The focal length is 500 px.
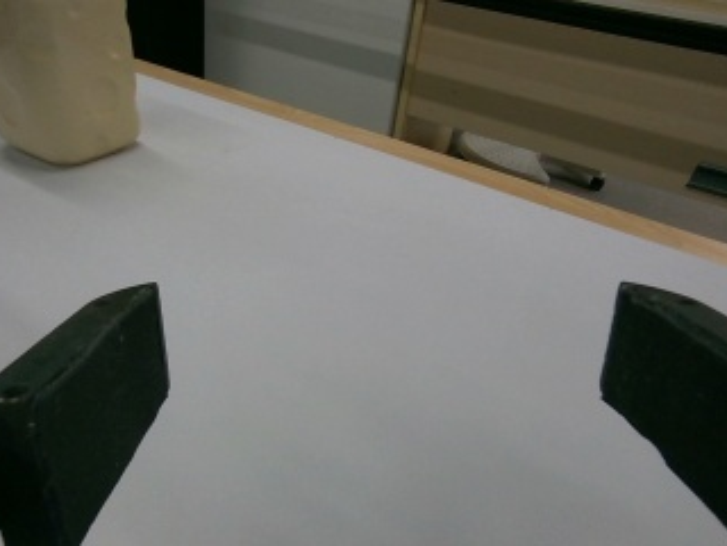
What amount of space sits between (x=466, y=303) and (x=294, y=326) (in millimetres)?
99

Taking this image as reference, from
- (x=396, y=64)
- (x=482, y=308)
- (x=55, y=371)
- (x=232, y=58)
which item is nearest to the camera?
(x=55, y=371)

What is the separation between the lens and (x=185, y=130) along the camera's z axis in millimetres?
431

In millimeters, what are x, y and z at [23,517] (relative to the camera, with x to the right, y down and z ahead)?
(-42, 30, 59)

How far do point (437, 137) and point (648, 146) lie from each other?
2.624 feet

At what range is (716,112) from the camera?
1.185 meters

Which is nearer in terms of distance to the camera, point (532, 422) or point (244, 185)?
point (532, 422)

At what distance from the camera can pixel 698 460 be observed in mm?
79

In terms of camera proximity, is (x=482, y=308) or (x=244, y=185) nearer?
(x=482, y=308)

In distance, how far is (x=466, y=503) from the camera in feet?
0.590

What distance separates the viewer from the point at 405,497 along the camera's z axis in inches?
7.02

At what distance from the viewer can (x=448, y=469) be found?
19.0cm

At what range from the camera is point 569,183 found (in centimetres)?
204.1

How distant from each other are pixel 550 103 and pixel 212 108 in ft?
3.697

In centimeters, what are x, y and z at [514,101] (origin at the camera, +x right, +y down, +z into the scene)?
(42.0, -47.9, 139.5)

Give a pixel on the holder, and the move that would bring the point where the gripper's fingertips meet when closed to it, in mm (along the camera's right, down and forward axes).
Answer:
(53, 78), offset (-203, -131, 193)

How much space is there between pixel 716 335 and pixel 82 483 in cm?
9.5

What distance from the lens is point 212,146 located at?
0.408m
